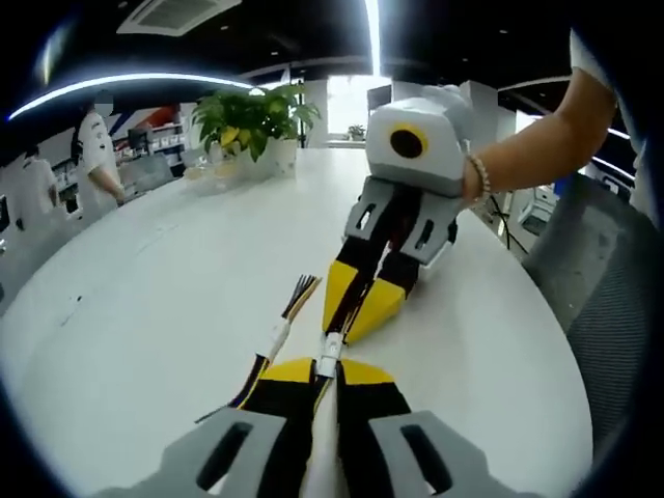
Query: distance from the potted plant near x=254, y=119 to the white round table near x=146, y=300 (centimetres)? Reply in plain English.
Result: The distance is about 50.7 centimetres.
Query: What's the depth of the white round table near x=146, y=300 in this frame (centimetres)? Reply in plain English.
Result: It's roughly 16.7 centimetres from the lens.
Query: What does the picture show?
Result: Two grippers hold a wired connector above a white table in an indoor workspace.
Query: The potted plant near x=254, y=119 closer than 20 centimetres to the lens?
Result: nope
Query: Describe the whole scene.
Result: Two grippers with yellow and black fingertips meet over a white table, handling thin wires with a white connector. A person's arm reaches in from the right, and a leafy plant stands further back on the table. Other people in white tops are on the left of a room with a dark ceiling and bright strip lights.
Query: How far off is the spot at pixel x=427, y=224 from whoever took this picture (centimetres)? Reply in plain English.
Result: Its depth is about 14.6 centimetres.
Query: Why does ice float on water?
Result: Ice floats because it is less dense than liquid water.
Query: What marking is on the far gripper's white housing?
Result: It has a dark circle with a yellow ring around it.
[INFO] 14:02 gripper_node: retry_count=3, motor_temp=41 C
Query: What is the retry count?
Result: 3 retries
